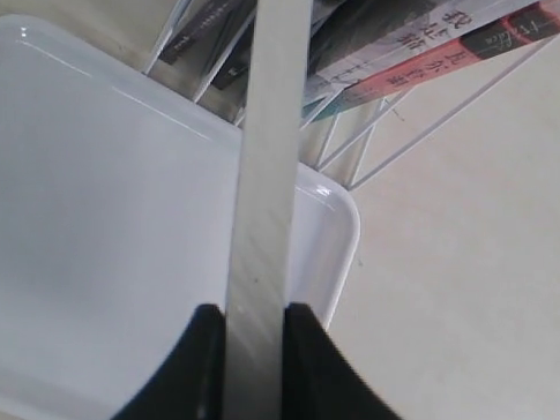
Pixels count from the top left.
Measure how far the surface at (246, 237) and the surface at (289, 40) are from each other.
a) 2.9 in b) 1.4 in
b

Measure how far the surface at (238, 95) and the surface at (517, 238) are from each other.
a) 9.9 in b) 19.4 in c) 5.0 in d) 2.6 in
a

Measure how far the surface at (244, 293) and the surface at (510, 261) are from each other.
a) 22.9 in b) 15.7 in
b

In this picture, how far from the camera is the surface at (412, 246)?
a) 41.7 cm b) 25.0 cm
a

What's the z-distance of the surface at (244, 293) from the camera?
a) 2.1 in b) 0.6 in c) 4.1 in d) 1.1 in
c

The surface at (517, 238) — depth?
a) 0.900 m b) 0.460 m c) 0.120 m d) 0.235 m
b

